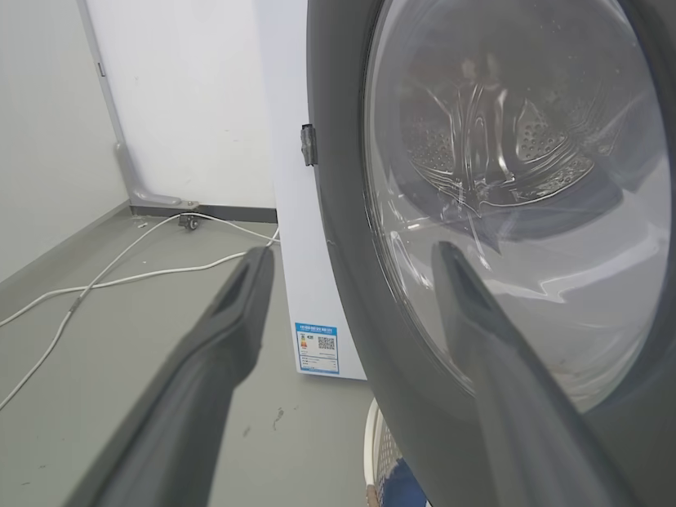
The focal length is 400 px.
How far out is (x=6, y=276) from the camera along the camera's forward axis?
0.930 metres

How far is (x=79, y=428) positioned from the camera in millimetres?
694

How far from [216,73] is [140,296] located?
59.8cm

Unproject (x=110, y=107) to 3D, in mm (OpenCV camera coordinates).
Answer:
(-647, -416, 1146)

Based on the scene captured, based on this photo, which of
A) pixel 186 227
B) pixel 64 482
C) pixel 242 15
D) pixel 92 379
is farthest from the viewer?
pixel 186 227

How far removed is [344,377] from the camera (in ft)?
2.294

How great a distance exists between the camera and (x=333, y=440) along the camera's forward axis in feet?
2.090

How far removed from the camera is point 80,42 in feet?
3.337

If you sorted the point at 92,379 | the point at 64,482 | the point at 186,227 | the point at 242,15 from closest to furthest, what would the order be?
the point at 64,482 → the point at 92,379 → the point at 242,15 → the point at 186,227

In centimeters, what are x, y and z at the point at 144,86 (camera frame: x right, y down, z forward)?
(-53.1, -46.0, 110.0)

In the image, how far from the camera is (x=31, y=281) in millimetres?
996

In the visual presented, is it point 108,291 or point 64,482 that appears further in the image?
point 108,291

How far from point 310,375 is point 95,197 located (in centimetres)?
83.3

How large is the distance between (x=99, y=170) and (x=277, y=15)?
0.954 m

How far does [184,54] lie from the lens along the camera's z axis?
1031 mm

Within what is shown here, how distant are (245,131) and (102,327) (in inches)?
23.57

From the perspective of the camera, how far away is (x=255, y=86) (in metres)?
1.045

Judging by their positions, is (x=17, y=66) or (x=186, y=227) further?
(x=186, y=227)

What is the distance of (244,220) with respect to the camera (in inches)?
50.56

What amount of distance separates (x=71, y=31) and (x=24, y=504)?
1.017 meters

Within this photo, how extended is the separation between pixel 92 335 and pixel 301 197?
642mm

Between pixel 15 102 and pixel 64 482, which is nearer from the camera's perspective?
pixel 64 482

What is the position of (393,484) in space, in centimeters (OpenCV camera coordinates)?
(7.1, 29.4, 51.6)
